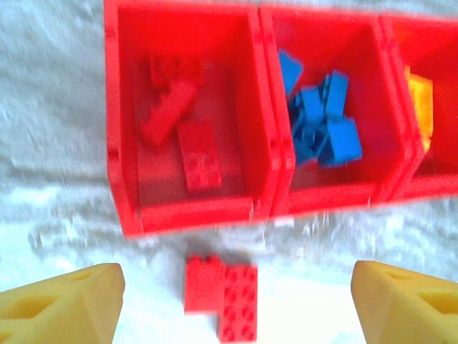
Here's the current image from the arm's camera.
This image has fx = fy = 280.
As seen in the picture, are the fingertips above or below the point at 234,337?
In the picture, the fingertips are above the point at 234,337.

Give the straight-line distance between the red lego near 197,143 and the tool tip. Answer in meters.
0.18 meters away.

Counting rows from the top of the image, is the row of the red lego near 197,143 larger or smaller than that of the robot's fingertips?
The row number is smaller for the red lego near 197,143.

